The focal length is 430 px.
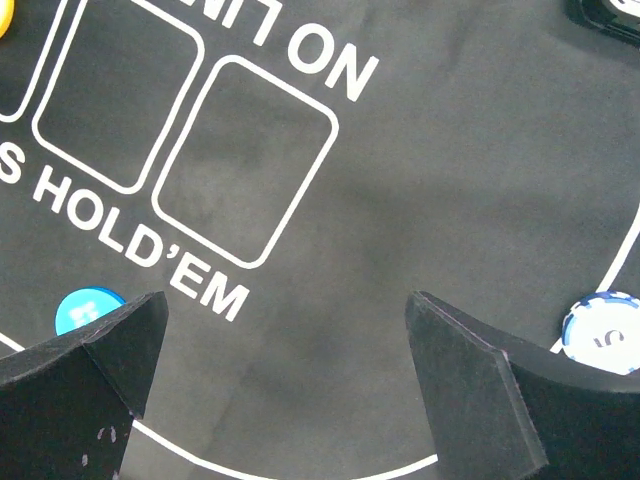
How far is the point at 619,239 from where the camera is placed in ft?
0.702

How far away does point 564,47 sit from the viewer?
0.660ft

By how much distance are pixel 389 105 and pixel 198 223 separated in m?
0.116

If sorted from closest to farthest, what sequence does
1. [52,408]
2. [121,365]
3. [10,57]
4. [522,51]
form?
1. [52,408]
2. [121,365]
3. [522,51]
4. [10,57]

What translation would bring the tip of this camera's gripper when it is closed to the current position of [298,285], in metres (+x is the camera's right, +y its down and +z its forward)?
(0.000, 0.004, 0.085)

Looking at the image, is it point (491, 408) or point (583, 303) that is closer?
point (491, 408)

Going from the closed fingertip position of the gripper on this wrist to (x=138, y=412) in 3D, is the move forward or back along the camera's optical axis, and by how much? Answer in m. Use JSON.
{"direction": "back", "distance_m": 0.026}

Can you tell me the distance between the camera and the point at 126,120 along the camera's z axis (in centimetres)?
22.5

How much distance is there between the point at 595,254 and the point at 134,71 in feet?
0.814

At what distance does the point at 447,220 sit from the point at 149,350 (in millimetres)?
152

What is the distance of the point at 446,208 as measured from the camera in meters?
0.219

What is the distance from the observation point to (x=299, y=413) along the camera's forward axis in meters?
0.247

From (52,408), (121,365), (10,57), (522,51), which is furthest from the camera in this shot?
(10,57)

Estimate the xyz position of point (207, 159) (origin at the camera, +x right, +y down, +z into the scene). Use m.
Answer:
(-0.059, -0.042, 0.225)

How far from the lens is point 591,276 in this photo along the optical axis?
0.716ft

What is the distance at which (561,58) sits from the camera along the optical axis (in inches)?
7.95

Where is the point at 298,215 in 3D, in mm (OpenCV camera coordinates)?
(-12, -13, 226)

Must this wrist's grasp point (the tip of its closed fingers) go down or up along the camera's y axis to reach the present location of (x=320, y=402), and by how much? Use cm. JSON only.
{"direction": "down", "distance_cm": 7.1}

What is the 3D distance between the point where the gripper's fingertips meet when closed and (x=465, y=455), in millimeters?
71

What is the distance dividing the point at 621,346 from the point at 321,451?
164 millimetres

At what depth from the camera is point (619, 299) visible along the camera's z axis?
0.693 ft

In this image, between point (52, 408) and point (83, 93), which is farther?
point (83, 93)

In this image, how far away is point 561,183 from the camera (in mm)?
212

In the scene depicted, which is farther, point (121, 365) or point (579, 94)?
point (579, 94)

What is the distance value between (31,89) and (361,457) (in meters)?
0.277

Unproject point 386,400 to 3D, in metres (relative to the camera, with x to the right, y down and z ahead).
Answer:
(0.036, 0.088, 0.241)

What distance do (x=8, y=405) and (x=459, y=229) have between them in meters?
0.197
